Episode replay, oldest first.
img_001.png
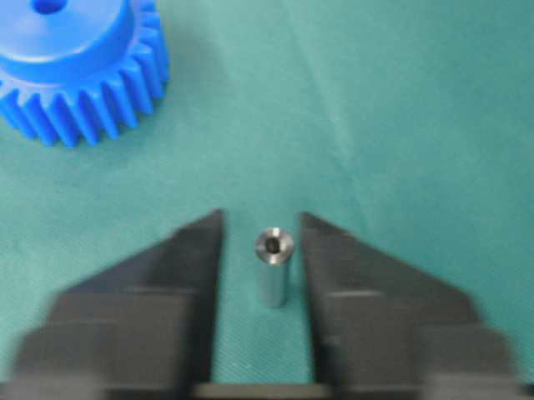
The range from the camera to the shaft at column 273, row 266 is 162 millimeters.
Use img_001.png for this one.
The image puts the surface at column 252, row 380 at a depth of 189 millimeters.
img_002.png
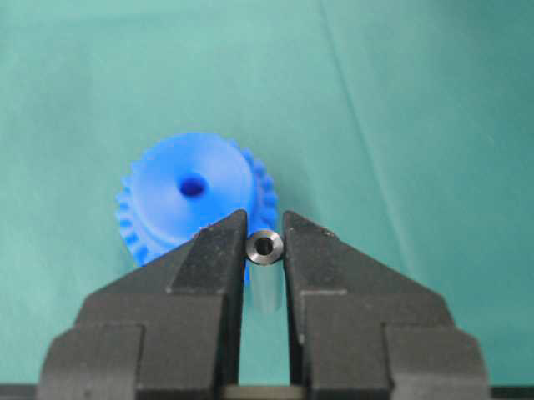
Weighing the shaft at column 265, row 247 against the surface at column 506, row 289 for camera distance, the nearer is the shaft at column 265, row 247.
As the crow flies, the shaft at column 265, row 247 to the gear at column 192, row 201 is 111 millimeters.
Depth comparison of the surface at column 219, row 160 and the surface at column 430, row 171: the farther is the surface at column 430, row 171.
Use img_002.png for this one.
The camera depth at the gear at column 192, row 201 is 252 millimeters.
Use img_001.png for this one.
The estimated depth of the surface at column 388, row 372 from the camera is 80 millimeters.
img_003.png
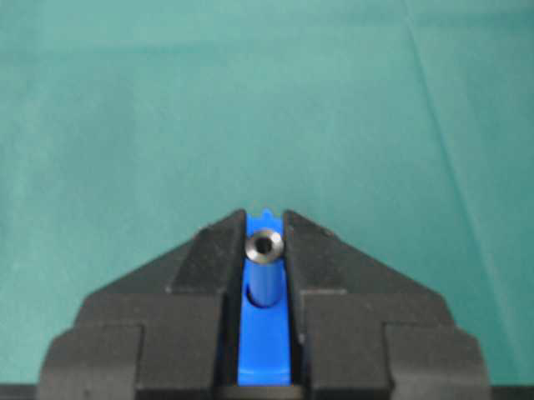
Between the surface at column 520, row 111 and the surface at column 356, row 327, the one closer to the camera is the surface at column 356, row 327.
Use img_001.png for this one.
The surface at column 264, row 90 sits 245 millimeters from the camera.
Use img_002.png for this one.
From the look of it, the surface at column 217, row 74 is 343 millimeters from the camera.
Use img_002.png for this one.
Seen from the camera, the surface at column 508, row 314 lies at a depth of 270 millimeters.
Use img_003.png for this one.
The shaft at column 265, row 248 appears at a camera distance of 156 millimeters.
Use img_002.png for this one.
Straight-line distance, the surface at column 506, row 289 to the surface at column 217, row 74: 209 millimeters.
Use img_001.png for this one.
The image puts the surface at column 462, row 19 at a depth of 263 millimeters.
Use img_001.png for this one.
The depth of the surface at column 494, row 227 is 214 millimeters.
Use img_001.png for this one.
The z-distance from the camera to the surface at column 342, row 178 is 224 millimeters.
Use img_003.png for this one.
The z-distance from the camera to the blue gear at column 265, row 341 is 189 millimeters.
